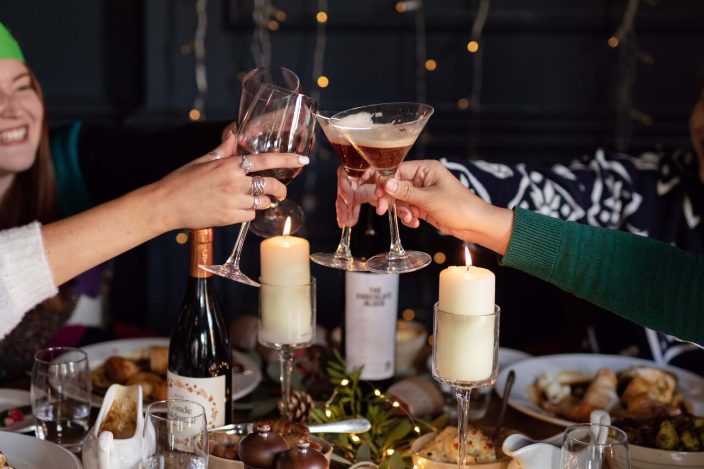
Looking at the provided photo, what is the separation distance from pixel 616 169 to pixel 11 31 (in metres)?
2.26

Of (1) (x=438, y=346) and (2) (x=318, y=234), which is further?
(2) (x=318, y=234)

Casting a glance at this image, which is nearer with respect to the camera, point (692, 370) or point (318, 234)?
point (692, 370)

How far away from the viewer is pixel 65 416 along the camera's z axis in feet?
4.71

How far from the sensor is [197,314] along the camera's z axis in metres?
1.45

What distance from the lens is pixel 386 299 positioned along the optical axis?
5.22ft

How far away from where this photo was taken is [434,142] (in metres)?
3.11

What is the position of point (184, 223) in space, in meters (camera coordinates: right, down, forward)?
(-0.25, -0.02, 1.36)

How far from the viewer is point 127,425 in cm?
129

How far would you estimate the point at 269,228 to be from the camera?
1.62m

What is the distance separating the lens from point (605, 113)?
3067mm

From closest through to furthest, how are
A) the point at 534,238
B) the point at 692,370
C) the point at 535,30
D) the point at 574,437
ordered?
the point at 574,437
the point at 534,238
the point at 692,370
the point at 535,30

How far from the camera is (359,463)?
1291mm

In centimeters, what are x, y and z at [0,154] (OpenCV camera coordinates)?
(-82, -19, 211)

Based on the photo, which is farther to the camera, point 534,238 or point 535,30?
point 535,30

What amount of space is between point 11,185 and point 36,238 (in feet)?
3.04

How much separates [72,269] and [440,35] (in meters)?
1.97

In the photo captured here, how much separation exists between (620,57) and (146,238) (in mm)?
2148

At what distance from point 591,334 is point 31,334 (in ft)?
4.57

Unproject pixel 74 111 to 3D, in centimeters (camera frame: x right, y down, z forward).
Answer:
(-103, -45, 333)

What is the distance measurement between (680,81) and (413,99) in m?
0.92

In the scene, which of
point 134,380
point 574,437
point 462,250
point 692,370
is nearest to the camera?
point 574,437

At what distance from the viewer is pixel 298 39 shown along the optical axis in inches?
123
